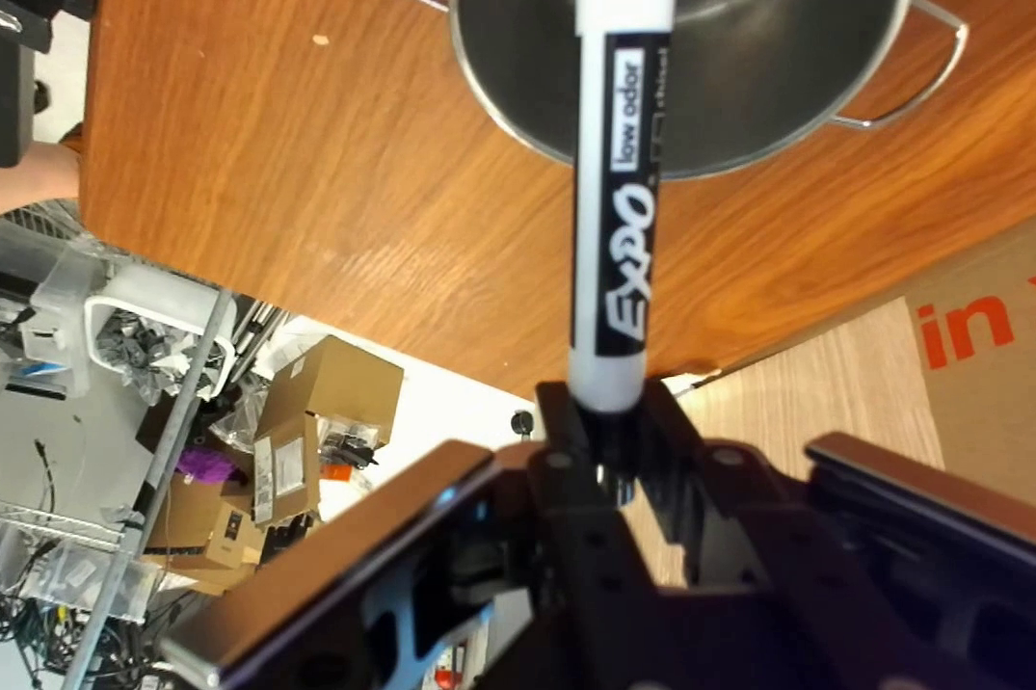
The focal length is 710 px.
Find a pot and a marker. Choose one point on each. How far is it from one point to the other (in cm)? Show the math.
Pot: at (773, 61), depth ~ 19.4 cm
Marker: at (615, 362), depth ~ 14.9 cm
Offset in the image plane ~ 9.7 cm
Depth offset = 19.4 - 14.9 = 4.5 cm
Total distance = sqrt(offset in the image plane**2 + depth offset**2) = sqrt(9.7**2 + 4.5**2) = 10.7 cm
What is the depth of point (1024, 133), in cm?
24.8
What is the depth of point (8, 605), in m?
1.22
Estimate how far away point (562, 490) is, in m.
0.11
